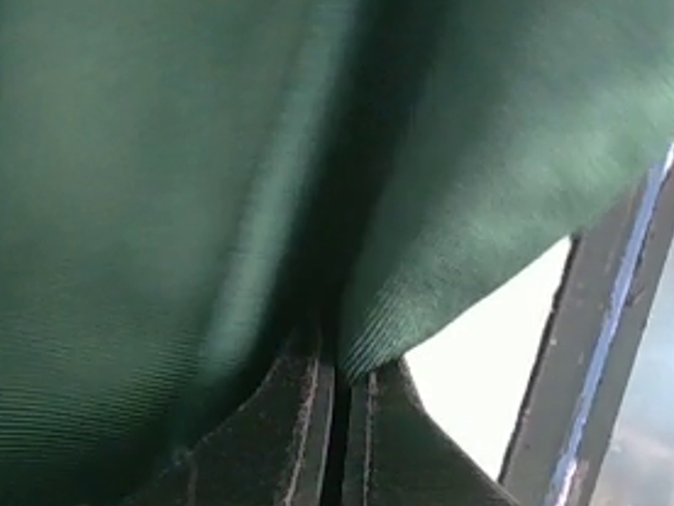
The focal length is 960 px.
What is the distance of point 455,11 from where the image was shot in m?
0.135

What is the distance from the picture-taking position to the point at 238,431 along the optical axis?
101 millimetres

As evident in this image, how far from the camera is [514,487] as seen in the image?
1.034 feet

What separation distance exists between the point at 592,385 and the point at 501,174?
0.834 ft

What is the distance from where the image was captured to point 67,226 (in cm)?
10.3

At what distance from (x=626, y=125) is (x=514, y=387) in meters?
0.171

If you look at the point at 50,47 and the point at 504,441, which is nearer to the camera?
the point at 50,47

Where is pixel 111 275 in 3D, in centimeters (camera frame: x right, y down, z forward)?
(-2.5, 0.2, 10.9)

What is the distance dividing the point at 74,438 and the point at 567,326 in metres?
0.237

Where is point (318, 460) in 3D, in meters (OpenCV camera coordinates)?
(-0.002, 0.020, 0.093)

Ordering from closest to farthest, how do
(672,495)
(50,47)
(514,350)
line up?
(50,47) < (514,350) < (672,495)

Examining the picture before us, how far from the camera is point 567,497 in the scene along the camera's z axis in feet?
1.226

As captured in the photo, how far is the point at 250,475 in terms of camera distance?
8.9 cm

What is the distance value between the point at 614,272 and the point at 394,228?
243 mm

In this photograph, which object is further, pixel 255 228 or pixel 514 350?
pixel 514 350

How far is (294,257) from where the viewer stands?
0.442 ft

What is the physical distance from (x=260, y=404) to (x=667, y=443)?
52.5 centimetres

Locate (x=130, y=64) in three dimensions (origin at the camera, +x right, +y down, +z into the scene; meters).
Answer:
(-0.022, -0.020, 0.105)

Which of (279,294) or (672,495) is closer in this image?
(279,294)

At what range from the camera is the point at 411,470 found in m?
0.089

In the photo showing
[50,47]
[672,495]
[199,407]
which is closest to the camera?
[50,47]

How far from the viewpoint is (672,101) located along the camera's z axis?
12.3 centimetres

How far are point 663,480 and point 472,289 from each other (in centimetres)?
52.5
